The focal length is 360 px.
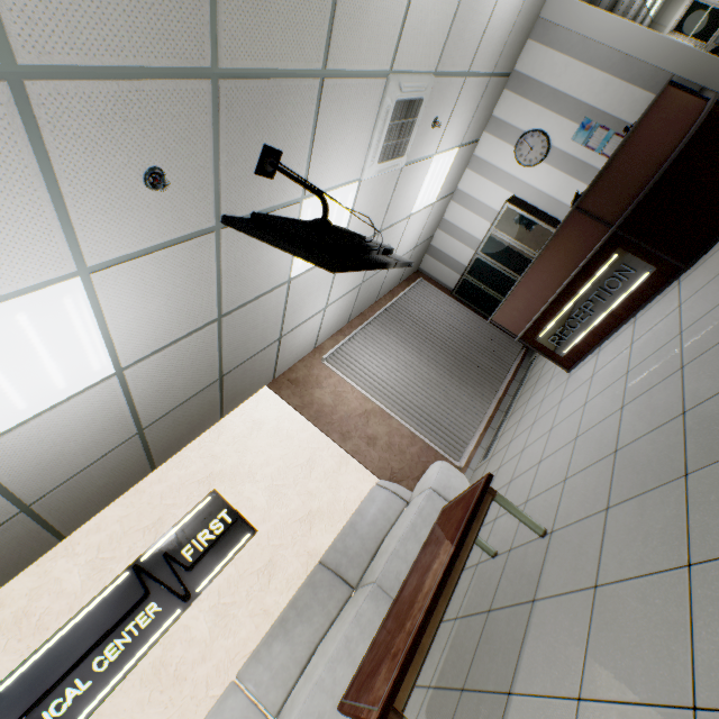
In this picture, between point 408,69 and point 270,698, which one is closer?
point 270,698

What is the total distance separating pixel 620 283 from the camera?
3699 millimetres

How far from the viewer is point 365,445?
536 cm

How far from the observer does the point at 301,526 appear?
4.43m

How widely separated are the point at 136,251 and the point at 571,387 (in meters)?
4.42

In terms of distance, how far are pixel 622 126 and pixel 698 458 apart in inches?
240

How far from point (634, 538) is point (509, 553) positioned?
1.23 meters

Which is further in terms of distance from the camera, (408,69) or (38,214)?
(408,69)

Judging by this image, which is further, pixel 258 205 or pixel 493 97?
pixel 493 97

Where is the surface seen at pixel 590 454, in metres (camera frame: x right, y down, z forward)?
(1.75, 0.72, 2.72)

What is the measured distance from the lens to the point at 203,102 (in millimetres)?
2152

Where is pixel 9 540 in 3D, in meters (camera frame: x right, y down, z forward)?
(-2.98, 1.55, 3.06)

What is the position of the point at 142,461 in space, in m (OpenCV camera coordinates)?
(-2.41, 1.13, 3.99)

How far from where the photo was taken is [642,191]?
3.33 metres

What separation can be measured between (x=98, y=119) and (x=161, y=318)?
57.7 inches

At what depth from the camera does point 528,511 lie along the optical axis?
301 cm

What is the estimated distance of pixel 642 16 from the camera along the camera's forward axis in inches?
518

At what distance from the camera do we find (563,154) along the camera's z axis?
615 centimetres

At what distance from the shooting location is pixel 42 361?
7.59ft

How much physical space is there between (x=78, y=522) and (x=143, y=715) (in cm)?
184

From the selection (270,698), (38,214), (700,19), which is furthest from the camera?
(700,19)

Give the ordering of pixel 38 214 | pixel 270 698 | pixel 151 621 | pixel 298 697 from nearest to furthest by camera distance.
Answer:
pixel 38 214 → pixel 298 697 → pixel 270 698 → pixel 151 621

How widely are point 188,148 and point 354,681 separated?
11.4 feet
